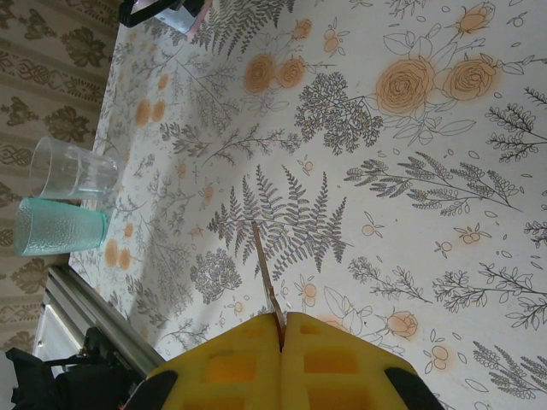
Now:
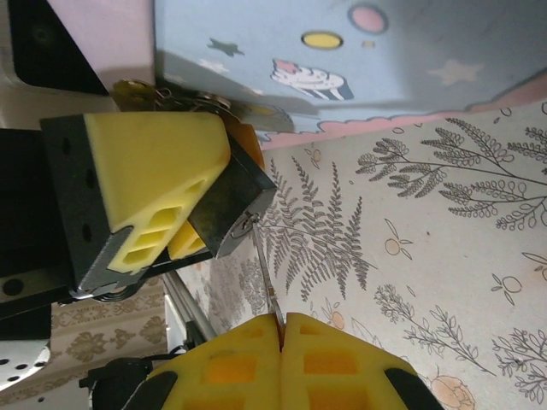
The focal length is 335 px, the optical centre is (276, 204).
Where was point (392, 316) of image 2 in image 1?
[362, 279]
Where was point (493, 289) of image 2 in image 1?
[435, 251]
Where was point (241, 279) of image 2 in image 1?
[194, 271]
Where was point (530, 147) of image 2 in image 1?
[461, 172]
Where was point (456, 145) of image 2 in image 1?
[420, 167]
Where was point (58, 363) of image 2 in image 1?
out of view
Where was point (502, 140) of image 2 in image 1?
[447, 167]
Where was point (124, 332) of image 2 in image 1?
out of view
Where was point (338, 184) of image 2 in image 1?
[326, 188]
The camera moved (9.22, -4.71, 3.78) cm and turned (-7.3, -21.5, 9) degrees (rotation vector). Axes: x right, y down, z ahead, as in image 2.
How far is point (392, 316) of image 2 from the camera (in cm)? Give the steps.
Match in image 1: (362, 279)
Lens distortion: small
With the camera's turn undone = (362, 279) rotated by (7.3, 21.5, -9) degrees = (525, 217)
Shift in x = 525 - 392 = 133 px
Pixels from centre = 525 - 276 = 249 px
Depth = (focal length * move right - pixels from centre * move ahead) / shift = (335 * 9.22 - 249 * 3.78) / 133 = (3088.7 - 941.22) / 133 = 2147.48 / 133 = 16.1 cm
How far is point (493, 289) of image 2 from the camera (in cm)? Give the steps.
Match in image 1: (435, 251)
Lens distortion: small
With the camera's turn undone = (435, 251) rotated by (7.3, 21.5, -9) degrees = (636, 170)
Shift in x = 636 - 493 = 143 px
Pixels from centre = 636 - 276 = 360 px
Depth = (focal length * move right - pixels from centre * move ahead) / shift = (335 * 9.22 - 360 * 3.78) / 143 = (3088.7 - 1360.8) / 143 = 1727.9 / 143 = 12.1 cm
